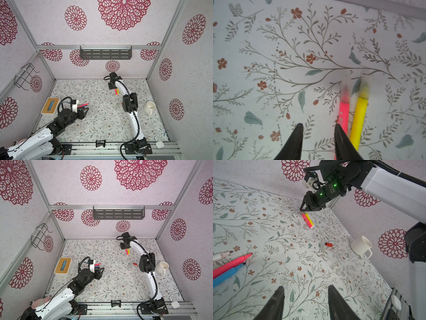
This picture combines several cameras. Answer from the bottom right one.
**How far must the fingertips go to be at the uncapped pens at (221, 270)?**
222mm

